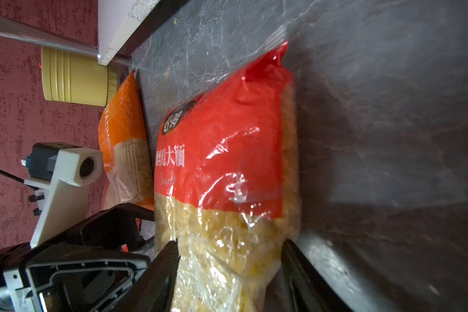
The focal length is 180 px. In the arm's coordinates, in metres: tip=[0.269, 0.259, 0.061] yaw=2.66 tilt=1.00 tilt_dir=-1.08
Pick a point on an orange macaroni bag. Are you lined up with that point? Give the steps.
Orange macaroni bag: pixel (121, 127)
Where the gripper would land, going straight down: (224, 251)
Offset right in the picture: about -0.302 m
Offset up in the picture: about 0.101 m
Picture right, in the arm's axes = (cos(yaw), sin(yaw)) = (cos(2.66), sin(2.66)) = (-0.886, 0.463)
Picture up, in the arm's axes = (-sin(yaw), cos(yaw)) = (-0.463, -0.886)
Move = offset right * picture right + offset up * picture up = -0.302 * (-0.886, 0.463) + 0.101 * (-0.463, -0.886) = (0.221, -0.229) m
Goal = tip + move = (0.269, 0.259) + (0.221, -0.229) = (0.490, 0.030) m
Distance to move = sqrt(0.221^2 + (-0.229)^2) = 0.318 m
Lined up (within 0.02 m)? 0.318 >= 0.02, so no
